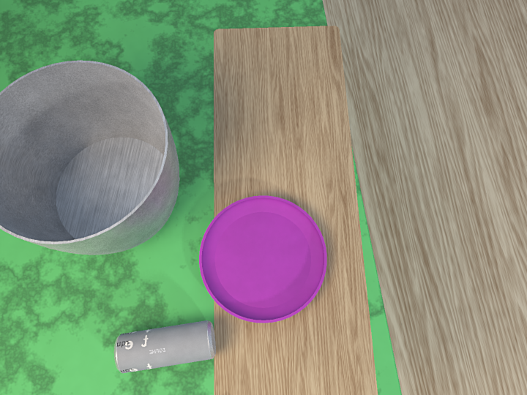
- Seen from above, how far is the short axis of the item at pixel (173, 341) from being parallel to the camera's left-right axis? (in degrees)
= 81
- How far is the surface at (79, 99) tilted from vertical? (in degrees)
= 6
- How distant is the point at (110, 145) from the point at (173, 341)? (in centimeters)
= 35
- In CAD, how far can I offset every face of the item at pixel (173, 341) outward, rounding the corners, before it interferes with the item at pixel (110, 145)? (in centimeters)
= 12
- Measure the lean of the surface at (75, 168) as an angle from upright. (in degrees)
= 90
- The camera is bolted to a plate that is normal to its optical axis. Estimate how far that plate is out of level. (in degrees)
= 17
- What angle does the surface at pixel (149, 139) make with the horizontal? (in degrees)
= 73
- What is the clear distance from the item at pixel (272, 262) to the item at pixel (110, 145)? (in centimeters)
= 6
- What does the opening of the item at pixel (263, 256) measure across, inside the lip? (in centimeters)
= 19
